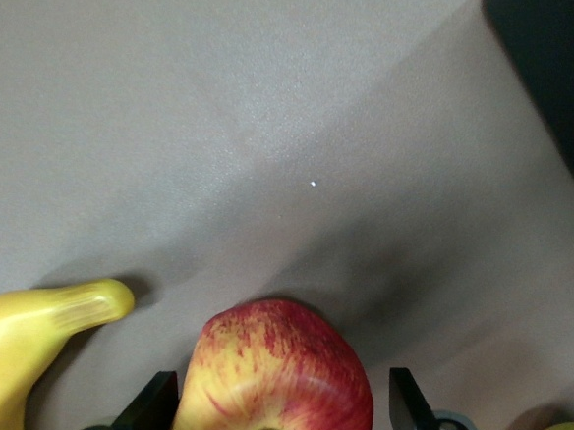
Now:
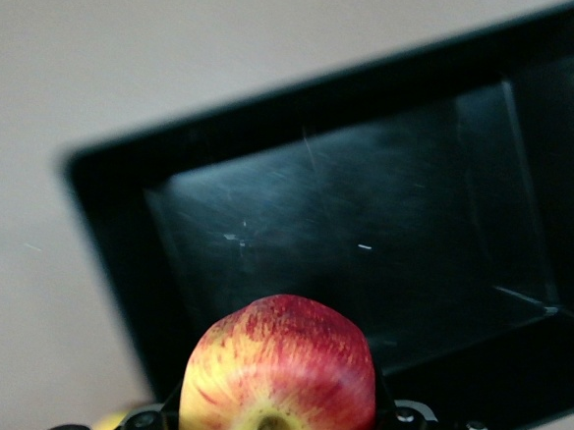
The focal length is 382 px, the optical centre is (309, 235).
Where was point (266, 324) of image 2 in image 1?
moved
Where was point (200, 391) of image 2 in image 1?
moved
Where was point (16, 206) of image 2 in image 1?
[260, 118]
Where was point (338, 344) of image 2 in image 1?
moved
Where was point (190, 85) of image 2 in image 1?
out of view
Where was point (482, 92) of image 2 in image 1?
out of view
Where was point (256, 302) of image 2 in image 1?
moved
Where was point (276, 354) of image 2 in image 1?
moved
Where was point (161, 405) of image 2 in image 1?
on the gripper
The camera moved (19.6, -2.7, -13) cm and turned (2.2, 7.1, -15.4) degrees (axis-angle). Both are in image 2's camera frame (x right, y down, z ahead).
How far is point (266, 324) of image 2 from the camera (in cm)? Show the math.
Same point in image 1: it moved, so can't triangulate
Depth by eye ≈ 12.5 cm
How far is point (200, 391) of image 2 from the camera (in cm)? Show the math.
Same point in image 1: it moved, so can't triangulate
Depth by eye ≈ 11.4 cm
